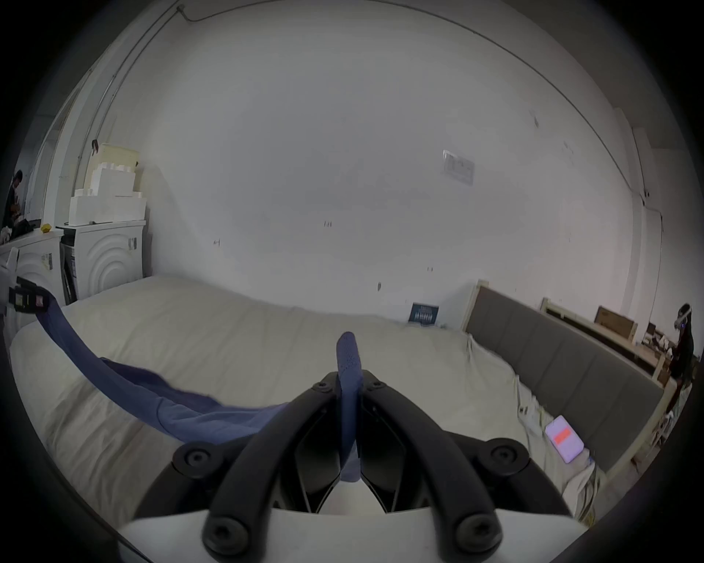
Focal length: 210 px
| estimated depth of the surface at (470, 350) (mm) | 831 |
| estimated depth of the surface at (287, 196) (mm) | 1004 |
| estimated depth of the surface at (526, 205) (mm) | 1068 |
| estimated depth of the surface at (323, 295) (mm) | 1136 |
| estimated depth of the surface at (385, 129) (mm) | 943 |
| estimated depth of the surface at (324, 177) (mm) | 994 |
